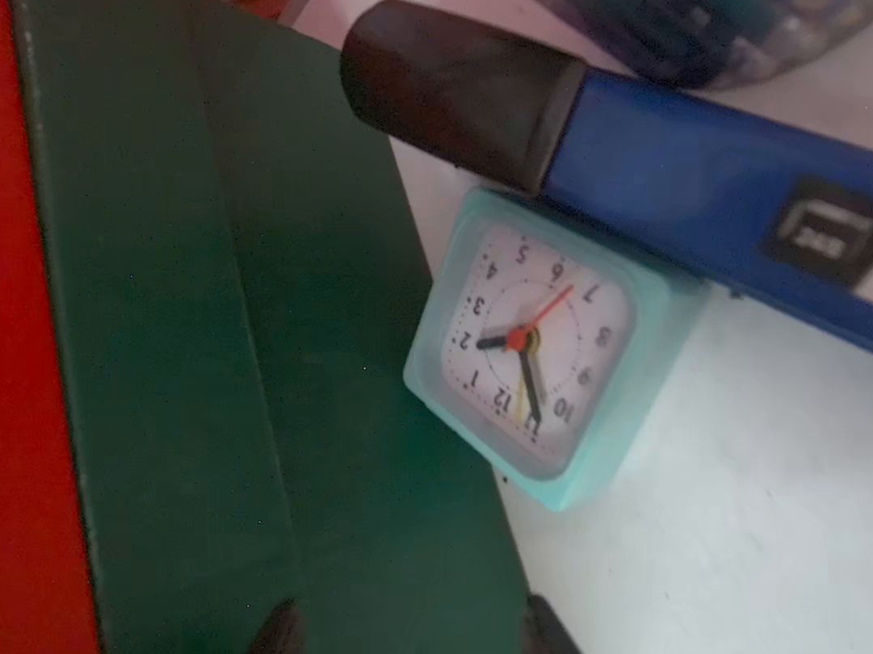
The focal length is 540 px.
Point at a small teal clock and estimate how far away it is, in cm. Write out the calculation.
Position in the image: (556, 321)
Endpoints: (426, 304), (650, 405)
Size in pixels = sqrt((650 - 426)**2 + (405 - 304)**2) = 246 px
Physical size ~ 6.4 cm
Distance = focal length * physical size / size in pixels = 540 * 6.4 / 246 = 14.0 cm
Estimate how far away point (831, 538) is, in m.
0.116
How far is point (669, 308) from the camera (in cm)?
11.4
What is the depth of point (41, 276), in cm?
10.7
